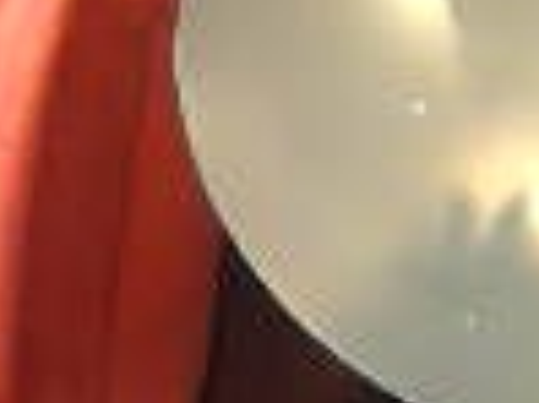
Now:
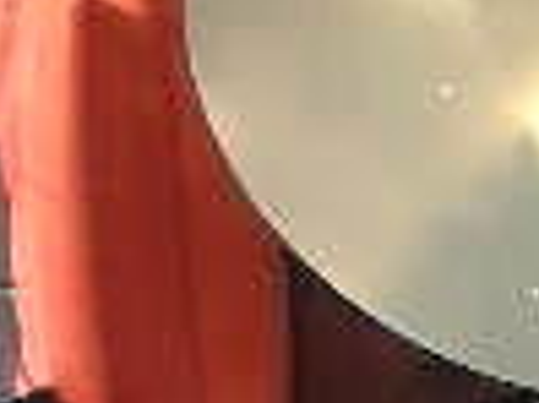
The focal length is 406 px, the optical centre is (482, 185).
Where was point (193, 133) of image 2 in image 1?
[161, 114]
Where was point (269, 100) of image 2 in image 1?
[243, 89]
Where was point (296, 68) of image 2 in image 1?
[277, 64]
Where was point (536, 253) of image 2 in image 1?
[478, 289]
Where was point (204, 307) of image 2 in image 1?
[128, 297]
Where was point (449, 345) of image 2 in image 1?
[380, 368]
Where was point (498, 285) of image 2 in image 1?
[434, 316]
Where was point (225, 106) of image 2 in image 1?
[199, 86]
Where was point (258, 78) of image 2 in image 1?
[238, 66]
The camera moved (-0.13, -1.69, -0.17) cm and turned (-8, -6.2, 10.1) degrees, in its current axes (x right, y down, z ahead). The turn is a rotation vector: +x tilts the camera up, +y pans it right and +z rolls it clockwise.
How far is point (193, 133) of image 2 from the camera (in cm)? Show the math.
In image 1: (161, 114)
Lens distortion: too large to triangulate
Estimated depth ≈ 78.8 cm
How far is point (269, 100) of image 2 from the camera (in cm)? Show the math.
In image 1: (243, 89)
Lens distortion: too large to triangulate
Estimated depth ≈ 29.3 cm
